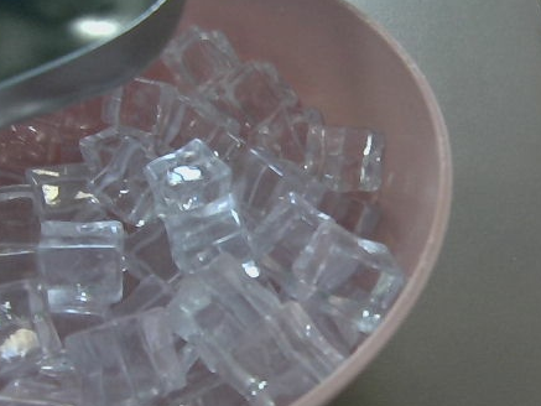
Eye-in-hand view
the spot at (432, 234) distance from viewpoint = 14.2 cm.
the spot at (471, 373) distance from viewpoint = 22.1 cm.
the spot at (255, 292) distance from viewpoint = 16.6 cm.
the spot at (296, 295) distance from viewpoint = 16.7 cm.
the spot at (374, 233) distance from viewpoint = 19.5 cm.
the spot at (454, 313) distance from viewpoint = 23.8 cm.
